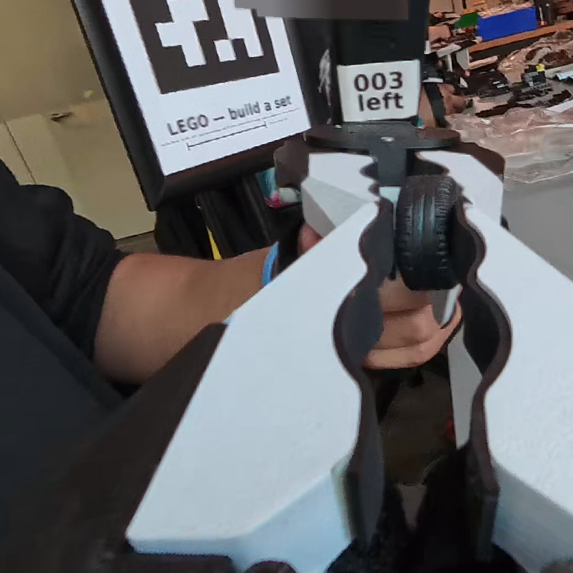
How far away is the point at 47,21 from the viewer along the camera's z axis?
3.31m

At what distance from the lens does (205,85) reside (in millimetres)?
564

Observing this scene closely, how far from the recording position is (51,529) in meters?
0.07

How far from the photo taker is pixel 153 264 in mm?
472

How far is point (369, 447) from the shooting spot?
0.07 meters

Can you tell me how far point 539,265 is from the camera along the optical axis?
100mm

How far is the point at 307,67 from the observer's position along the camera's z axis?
65.4cm
